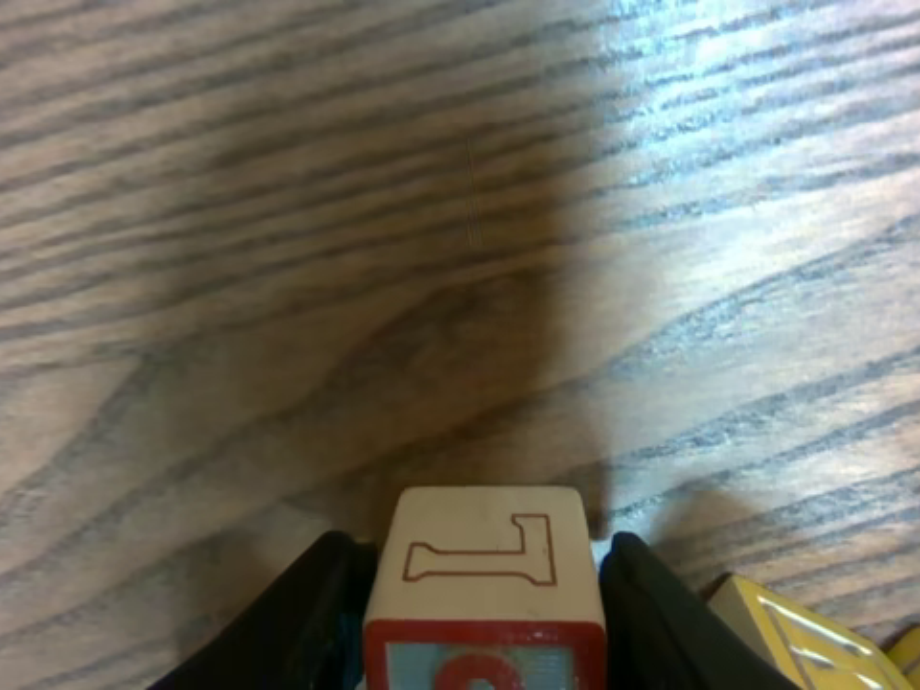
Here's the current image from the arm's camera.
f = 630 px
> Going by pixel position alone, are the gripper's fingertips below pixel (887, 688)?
no
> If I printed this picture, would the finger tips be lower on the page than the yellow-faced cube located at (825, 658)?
no
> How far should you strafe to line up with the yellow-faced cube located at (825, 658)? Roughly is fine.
right 6 cm
